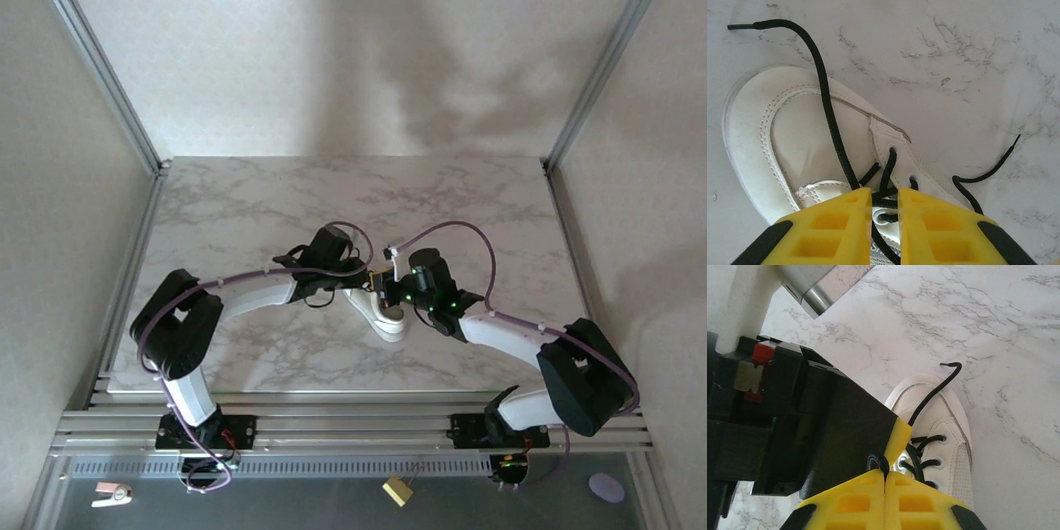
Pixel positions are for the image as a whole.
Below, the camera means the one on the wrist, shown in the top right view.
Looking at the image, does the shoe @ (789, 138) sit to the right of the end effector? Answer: no
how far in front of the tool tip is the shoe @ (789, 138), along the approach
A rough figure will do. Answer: about 0.02 m
